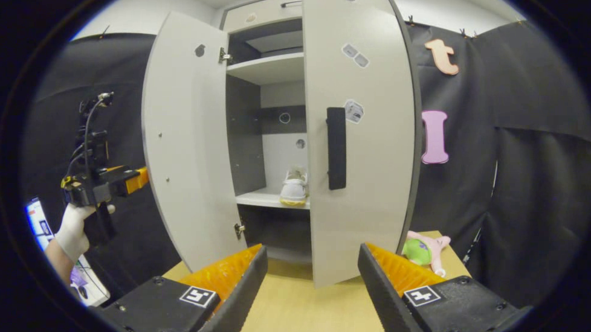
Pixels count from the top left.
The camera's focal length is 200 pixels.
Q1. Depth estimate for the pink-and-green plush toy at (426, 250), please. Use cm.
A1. 54.8

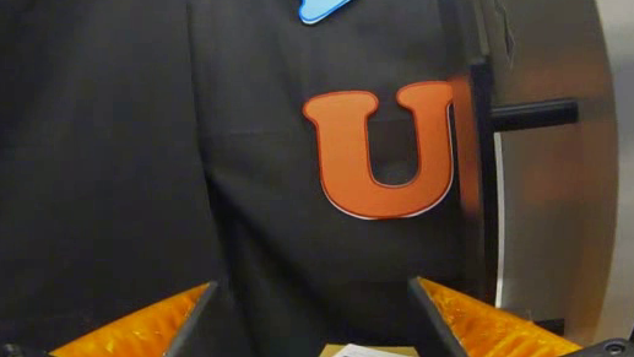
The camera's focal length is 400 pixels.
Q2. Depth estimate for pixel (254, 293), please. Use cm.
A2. 100.5

